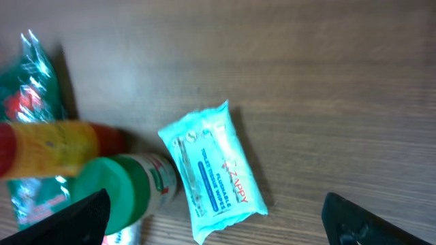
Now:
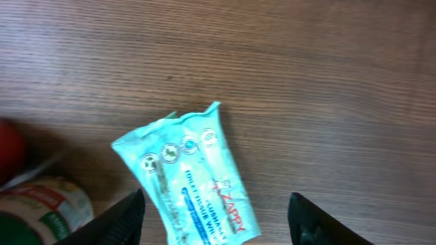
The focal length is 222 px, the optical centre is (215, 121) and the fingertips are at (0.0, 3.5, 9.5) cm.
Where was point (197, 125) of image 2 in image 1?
[212, 117]
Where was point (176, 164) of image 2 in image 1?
[195, 144]
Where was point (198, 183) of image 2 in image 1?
[211, 159]
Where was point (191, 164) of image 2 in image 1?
[205, 145]
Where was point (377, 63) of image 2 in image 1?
[376, 62]
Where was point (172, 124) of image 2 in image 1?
[194, 117]
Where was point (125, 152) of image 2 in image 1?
[164, 136]
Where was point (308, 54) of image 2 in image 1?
[305, 62]
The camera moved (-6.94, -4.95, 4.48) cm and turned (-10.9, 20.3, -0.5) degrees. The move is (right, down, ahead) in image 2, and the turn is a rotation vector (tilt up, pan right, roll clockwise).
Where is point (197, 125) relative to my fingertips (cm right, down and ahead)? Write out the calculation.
Same point in image 1: (212, 117)
Lens distortion: small
Without the rotation = (212, 117) rotated by (10.9, -20.3, 0.5) degrees = (128, 71)
Shift in x = 128 − 197 = -69 px
Pixels from centre = 128 − 215 = -87 px
Depth = (focal length × move right − pixels from centre × move ahead) ÷ shift = (222 × (-6.94) − (-87) × 4.48) ÷ (-69) = (-1540.68 − (-389.76)) ÷ (-69) = -1150.92 ÷ (-69) = 16.7 cm
Right of the camera = (x − centre x) × depth ÷ focal length = (197 − 215) × 16.7 ÷ 222 = -1.4 cm
Down from the camera = (y − centre y) × depth ÷ focal length = (125 − 121) × 16.7 ÷ 222 = 0.3 cm
From the fingertips = (right, down, depth) − fingertips = (-1.4, 0.3, 16.7) − (0.0, 3.5, 9.5) = (-1.4, -3.2, 7.2) cm
Is that point where the fingertips would close? no
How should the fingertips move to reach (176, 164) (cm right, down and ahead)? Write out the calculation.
Same point in image 1: (195, 144)
Lens distortion: small
Without the rotation = (195, 144) rotated by (10.9, -20.3, 0.5) degrees = (109, 101)
Shift in x = 109 − 176 = -67 px
Pixels from centre = 109 − 215 = -106 px
Depth = (focal length × move right − pixels from centre × move ahead) ÷ shift = (222 × (-6.94) − (-106) × 4.48) ÷ (-67) = (-1540.68 − (-474.88)) ÷ (-67) = -1065.8 ÷ (-67) = 15.9 cm
Right of the camera = (x − centre x) × depth ÷ focal length = (176 − 215) × 15.9 ÷ 222 = -2.8 cm
Down from the camera = (y − centre y) × depth ÷ focal length = (164 − 121) × 15.9 ÷ 222 = 3.1 cm
From the fingertips = (right, down, depth) − fingertips = (-2.8, 3.1, 15.9) − (0.0, 3.5, 9.5) = (-2.8, -0.4, 6.4) cm
Is that point where the fingertips would close? no
